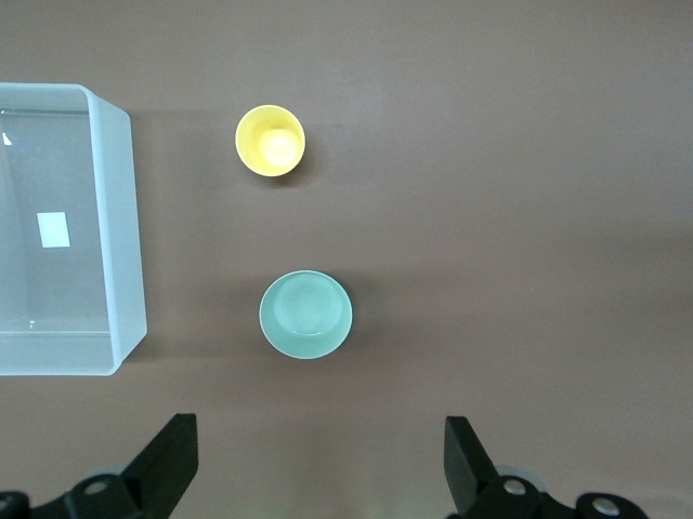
Compute the depth of the spot at pixel (186, 380) in camera coordinates. Roughly is fine.
0.60 m.
In this picture, how far from the camera is the spot at pixel (430, 76)? Roughly is fine.
0.53 m.
What is the distance between the camera and the spot at pixel (156, 54)? Roughly is fine.
0.51 m.
hey which is further back, the spot at pixel (308, 376) or the spot at pixel (223, 54)
The spot at pixel (308, 376).
Range to the spot at pixel (338, 456)? Roughly is fine.
0.63 m.
Say the depth of the spot at pixel (537, 222). Roughly is fine.
0.57 m.
What distance is there between the spot at pixel (223, 54) and the spot at pixel (430, 76)? Roughly is fine.
0.26 m.
Quick check: how far is the spot at pixel (156, 54) from the spot at pixel (186, 380)? Roughly is fine.
0.44 m.
